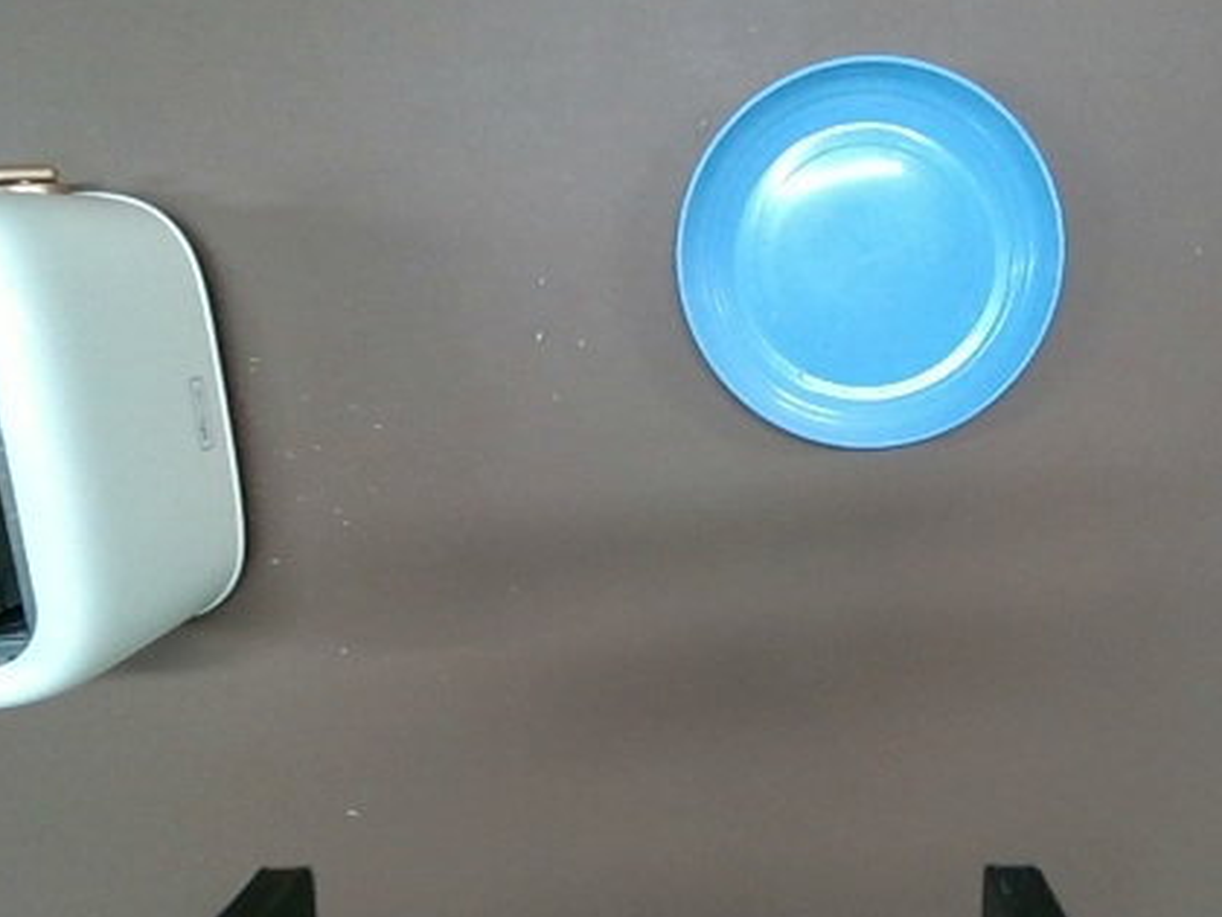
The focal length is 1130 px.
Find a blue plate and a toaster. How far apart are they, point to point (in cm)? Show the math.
Blue plate: at (874, 231), depth ≈ 59.2 cm
Toaster: at (21, 318), depth ≈ 45.6 cm
Gap in the image plane ≈ 37.0 cm
Depth gap = 59.2 − 45.6 = 13.6 cm
Distance = √(gap in the image plane² + depth gap²) = √(37.0² + 13.6²) = 39.4 cm
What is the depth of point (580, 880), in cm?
67.2
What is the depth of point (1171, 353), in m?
0.608
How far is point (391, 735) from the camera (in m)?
0.656
